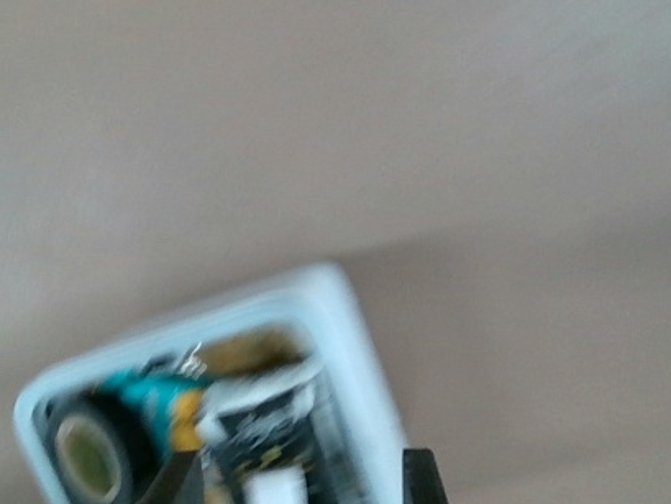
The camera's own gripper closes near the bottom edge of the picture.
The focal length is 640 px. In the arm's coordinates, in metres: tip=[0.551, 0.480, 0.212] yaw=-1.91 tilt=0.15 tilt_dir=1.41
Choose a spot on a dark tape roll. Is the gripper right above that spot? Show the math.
Dark tape roll: pixel (104, 455)
Spot straight below the gripper: (351, 356)
Error right in the picture ~ -0.108 m
Error up in the picture ~ -0.046 m
Picture right, in the arm's axes = (cos(yaw), sin(yaw)) = (cos(-1.91), sin(-1.91)) = (-0.333, -0.943)
Picture up, in the arm's axes = (-sin(yaw), cos(yaw)) = (0.943, -0.333)
Move = error right * picture right + error up * picture up = -0.108 * (-0.333, -0.943) + (-0.046) * (0.943, -0.333) = (-0.007, 0.117) m
Target = tip + move = (0.551, 0.480) + (-0.007, 0.117) = (0.544, 0.597) m
Length of the move = sqrt((-0.007)**2 + 0.117**2) = 0.117 m
Lined up (within 0.02 m)? 0.117 >= 0.02, so no
